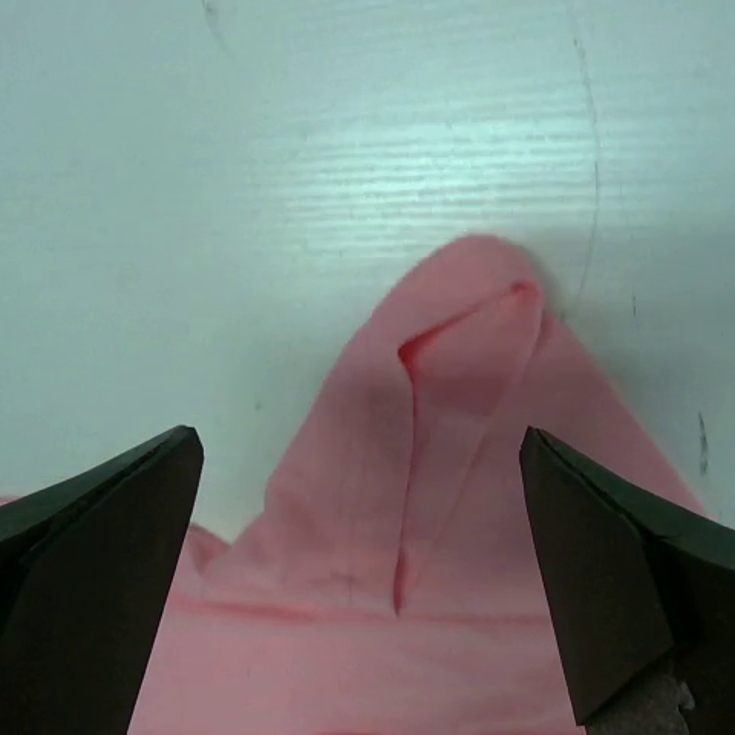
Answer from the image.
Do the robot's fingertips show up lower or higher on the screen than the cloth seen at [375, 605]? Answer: higher
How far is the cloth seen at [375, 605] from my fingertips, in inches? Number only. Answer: 4.9
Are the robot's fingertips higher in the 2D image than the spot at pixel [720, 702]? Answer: yes
